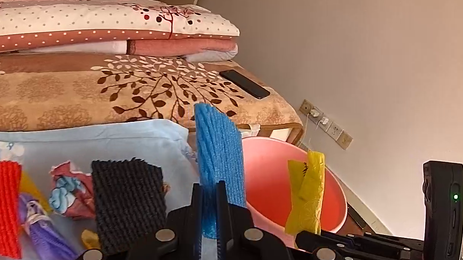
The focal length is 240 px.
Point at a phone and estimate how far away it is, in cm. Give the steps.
Position in the image: (244, 84)
Opposite edges: (223, 70), (266, 97)
Size in pixels = sqrt((266 - 223)^2 + (97 - 70)^2) = 51 px
Actual size ≈ 15.3 cm
Depth = focal length * actual size / size in pixels = 240 * 15.3 / 51 = 72.0 cm
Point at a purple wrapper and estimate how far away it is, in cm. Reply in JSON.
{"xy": [45, 234], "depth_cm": 16.3}
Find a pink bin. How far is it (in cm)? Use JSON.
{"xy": [333, 202], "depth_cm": 35.2}
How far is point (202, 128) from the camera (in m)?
0.145
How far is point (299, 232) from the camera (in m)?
0.198
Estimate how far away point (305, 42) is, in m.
1.414
